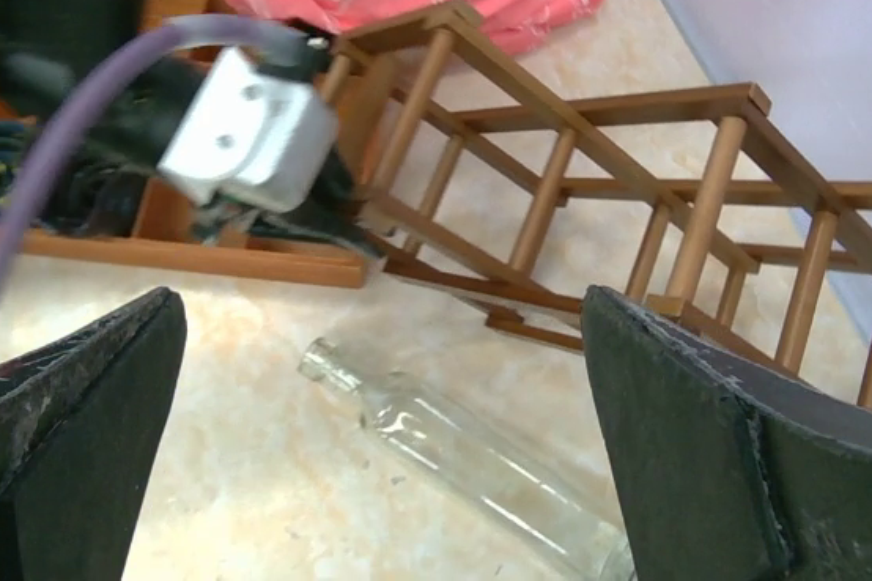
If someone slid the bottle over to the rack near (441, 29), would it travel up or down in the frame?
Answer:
Up
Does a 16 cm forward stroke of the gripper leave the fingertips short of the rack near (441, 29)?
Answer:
Yes
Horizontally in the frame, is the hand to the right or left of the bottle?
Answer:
Left
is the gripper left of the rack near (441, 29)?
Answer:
Yes
